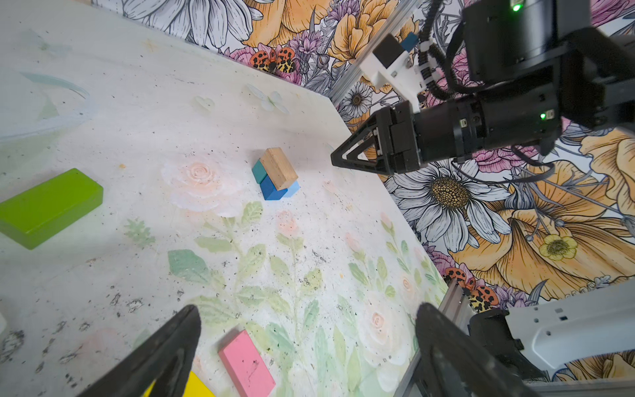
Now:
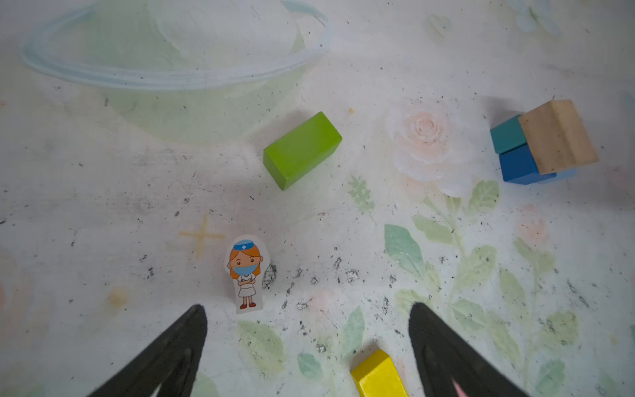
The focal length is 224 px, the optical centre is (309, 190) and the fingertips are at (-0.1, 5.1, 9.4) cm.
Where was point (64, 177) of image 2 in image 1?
out of view
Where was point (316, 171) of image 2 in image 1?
[81, 223]
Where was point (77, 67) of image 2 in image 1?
out of view
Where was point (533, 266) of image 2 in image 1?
[291, 248]
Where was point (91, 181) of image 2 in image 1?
out of view
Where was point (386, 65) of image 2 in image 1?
[158, 129]
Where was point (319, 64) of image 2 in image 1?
[79, 129]
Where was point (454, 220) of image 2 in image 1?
[231, 233]
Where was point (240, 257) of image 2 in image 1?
out of view
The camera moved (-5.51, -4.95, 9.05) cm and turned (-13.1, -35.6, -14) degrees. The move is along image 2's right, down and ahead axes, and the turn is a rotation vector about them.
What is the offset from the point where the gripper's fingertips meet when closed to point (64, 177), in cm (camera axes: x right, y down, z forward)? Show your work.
Match in image 1: out of view, so can't triangulate
Estimated depth ≈ 16.5 cm
Right of the camera ≈ -18.2 cm
Down from the camera ≈ -0.9 cm
From the fingertips = (right, down, depth) - fingertips = (-18.2, -0.9, 16.5) - (-0.1, 5.1, 9.4) = (-18.1, -6.0, 7.1) cm
If I closed now, would that point be between the fingertips? no
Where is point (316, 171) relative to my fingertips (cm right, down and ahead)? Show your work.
Match in image 1: (81, 223)
Lens distortion: small
Without the rotation = (81, 223) rotated by (13.1, 35.6, 14) degrees = (273, 142)
Shift in x = 273 - 316 = -43 px
Pixels from centre = 273 - 309 = -36 px
Depth = (focal length × move right - pixels from centre × move ahead) / shift = (224 × (-5.51) - (-36) × 9.05) / (-43) = (-1234.24 - (-325.8)) / (-43) = -908.44 / (-43) = 21.1 cm
Right of the camera = (x - centre x) × depth / focal length = (316 - 309) × 21.1 / 224 = 0.7 cm
Down from the camera = (y - centre y) × depth / focal length = (171 - 190) × 21.1 / 224 = -1.8 cm
From the fingertips = (right, down, depth) - fingertips = (0.7, -1.8, 21.1) - (-0.1, 5.1, 9.4) = (0.8, -6.9, 11.7) cm
If I closed now, would that point be between the fingertips? no
